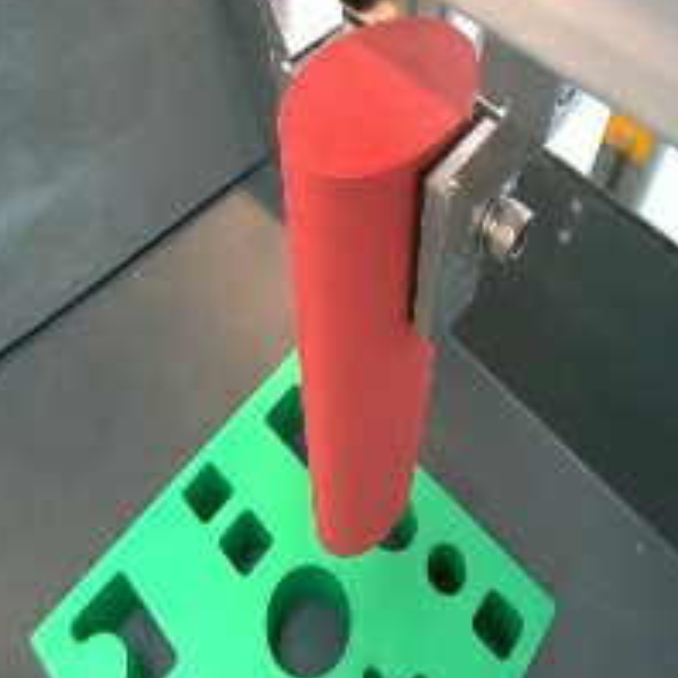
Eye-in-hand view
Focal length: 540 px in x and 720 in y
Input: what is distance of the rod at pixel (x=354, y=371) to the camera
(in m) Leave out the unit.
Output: 0.141
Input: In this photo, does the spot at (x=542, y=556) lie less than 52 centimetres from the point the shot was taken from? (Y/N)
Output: Y.
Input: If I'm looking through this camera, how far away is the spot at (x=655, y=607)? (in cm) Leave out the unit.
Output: 37.1
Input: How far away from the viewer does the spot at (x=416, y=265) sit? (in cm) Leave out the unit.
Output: 12.6
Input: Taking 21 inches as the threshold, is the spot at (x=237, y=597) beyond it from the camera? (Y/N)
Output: N.
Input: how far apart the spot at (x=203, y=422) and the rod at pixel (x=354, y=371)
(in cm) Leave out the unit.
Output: 32.3
